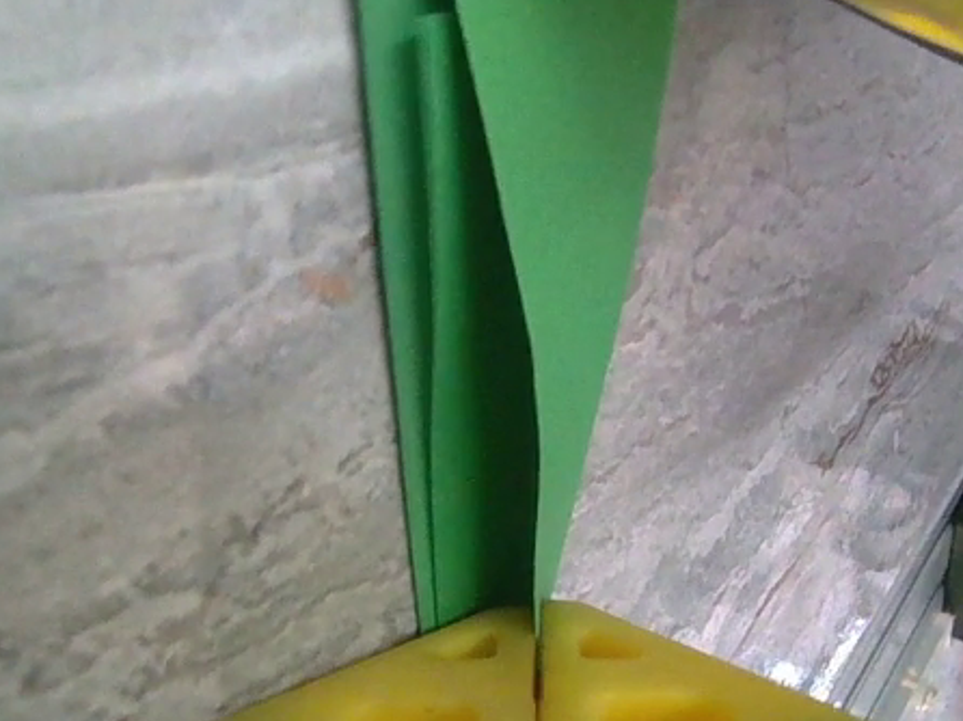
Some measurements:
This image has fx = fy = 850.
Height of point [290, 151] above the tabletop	0.0 cm
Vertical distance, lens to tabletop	5.3 cm
